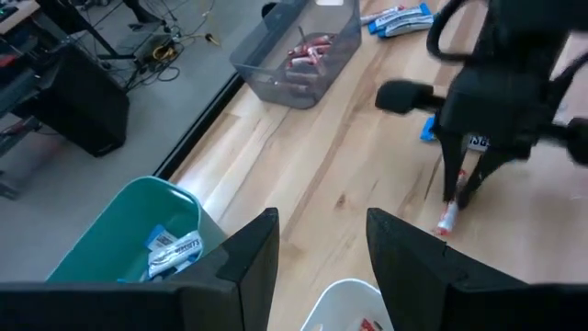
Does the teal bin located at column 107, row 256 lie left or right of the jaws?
Left.

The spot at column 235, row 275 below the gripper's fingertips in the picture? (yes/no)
Yes.

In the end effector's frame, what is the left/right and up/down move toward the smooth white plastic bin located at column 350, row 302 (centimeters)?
Right: 3 cm; down: 11 cm.

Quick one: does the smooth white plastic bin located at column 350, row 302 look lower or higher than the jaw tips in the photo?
Lower.

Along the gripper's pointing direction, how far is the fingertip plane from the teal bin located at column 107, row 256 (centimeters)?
~20 cm.

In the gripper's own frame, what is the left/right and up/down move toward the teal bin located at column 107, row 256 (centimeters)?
Left: 24 cm; down: 17 cm.

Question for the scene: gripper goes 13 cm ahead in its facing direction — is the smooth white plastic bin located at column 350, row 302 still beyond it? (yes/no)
No.

